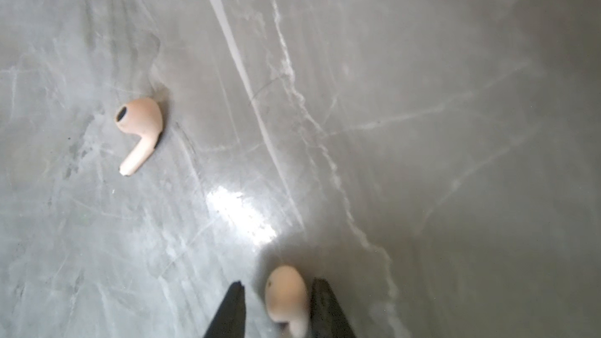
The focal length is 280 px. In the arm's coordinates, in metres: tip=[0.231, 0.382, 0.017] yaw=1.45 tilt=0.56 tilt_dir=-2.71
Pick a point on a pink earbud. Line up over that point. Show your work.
Pink earbud: pixel (285, 296)
Spot straight below the gripper: (274, 298)
Gap right in the image: about 0.005 m
Gap up in the image: about 0.003 m
Image right, in the arm's axes = (cos(yaw), sin(yaw)) = (cos(1.45), sin(1.45)) = (0.121, 0.993)
Image up, in the arm's axes = (-sin(yaw), cos(yaw)) = (-0.993, 0.121)
Move = gap right * image right + gap up * image up = 0.005 * (0.121, 0.993) + 0.003 * (-0.993, 0.121) = (-0.002, 0.005) m
New position = tip + move = (0.231, 0.382) + (-0.002, 0.005) = (0.229, 0.387) m
Length of the move = sqrt((-0.002)^2 + 0.005^2) = 0.005 m
Lined up to begin with (within 0.02 m)? 0.005 < 0.02, so yes
